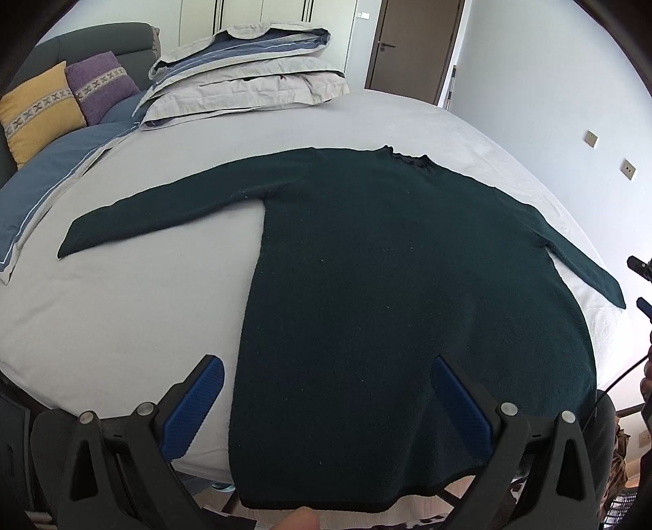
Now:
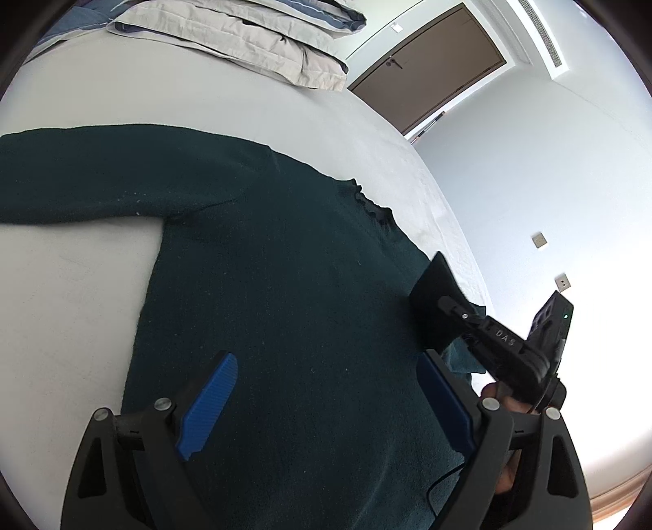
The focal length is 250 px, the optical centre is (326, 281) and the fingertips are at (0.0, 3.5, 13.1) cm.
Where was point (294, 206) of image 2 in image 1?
[344, 171]
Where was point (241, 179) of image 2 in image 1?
[301, 169]
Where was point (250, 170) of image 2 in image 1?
[304, 163]
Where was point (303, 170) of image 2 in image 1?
[344, 152]
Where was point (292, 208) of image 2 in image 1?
[343, 172]
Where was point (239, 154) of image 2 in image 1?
[292, 158]
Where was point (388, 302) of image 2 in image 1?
[443, 211]
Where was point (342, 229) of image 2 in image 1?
[385, 175]
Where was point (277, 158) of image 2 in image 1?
[322, 151]
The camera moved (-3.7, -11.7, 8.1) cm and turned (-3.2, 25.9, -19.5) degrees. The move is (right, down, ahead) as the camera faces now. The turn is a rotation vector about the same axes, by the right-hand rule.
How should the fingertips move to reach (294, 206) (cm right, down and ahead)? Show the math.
Same point in image 1: (344, 171)
Lens distortion: too large to triangulate
Depth by eye ≈ 25.5 cm
Right of the camera ≈ -3.5 cm
Down from the camera ≈ -8.0 cm
Offset = (right, down, depth) − fingertips = (-3.5, -8.0, 25.5) − (0.0, 3.5, 13.1) = (-3.5, -11.5, 12.4) cm
Between the fingers? no
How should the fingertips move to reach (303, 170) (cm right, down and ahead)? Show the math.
Same point in image 1: (344, 152)
Lens distortion: too large to triangulate
Depth by eye ≈ 31.2 cm
Right of the camera ≈ -3.1 cm
Down from the camera ≈ -15.0 cm
Offset = (right, down, depth) − fingertips = (-3.1, -15.0, 31.2) − (0.0, 3.5, 13.1) = (-3.1, -18.5, 18.1) cm
Between the fingers? no
